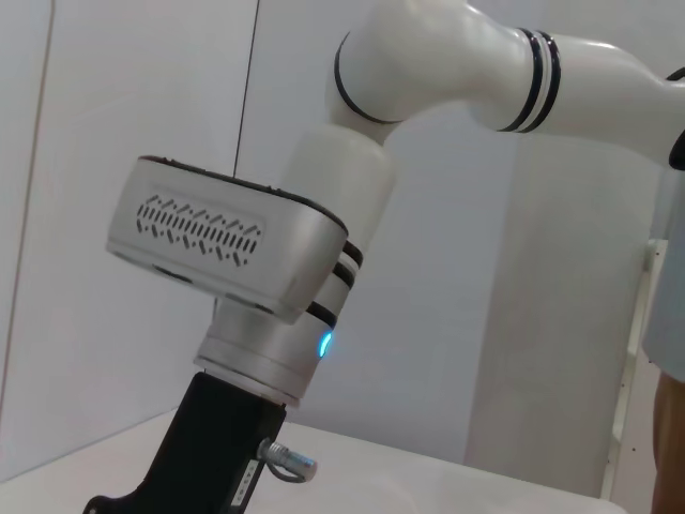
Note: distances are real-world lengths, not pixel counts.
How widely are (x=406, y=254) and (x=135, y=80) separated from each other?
0.42 metres

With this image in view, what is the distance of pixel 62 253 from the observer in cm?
63.0

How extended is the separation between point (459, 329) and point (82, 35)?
597mm

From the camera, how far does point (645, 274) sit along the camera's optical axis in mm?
1712

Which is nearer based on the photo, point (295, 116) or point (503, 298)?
point (295, 116)

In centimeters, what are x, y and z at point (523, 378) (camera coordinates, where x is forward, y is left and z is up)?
(168.3, -48.4, -30.5)

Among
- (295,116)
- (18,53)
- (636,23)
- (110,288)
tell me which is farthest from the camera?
(636,23)

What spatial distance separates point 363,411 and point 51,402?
429 millimetres

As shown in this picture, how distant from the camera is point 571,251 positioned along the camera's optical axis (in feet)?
5.47

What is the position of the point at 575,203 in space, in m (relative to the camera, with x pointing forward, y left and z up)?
(1.655, -0.605, 0.142)

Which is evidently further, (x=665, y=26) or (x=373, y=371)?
(x=665, y=26)

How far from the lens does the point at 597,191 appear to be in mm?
1656

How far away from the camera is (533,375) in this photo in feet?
5.54

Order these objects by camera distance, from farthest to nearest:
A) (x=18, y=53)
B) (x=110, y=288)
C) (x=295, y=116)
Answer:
(x=295, y=116) → (x=110, y=288) → (x=18, y=53)

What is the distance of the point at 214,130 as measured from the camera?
863mm

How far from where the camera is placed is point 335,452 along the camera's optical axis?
2.719ft

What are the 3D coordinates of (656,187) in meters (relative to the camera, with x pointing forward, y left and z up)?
(1.658, -0.809, 0.182)

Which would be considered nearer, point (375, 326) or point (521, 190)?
point (375, 326)

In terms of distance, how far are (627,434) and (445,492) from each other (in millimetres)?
1298

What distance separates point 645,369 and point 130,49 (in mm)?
1646

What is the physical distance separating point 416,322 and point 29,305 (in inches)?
20.02

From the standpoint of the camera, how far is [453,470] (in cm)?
83.1

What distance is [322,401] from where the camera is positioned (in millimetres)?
929
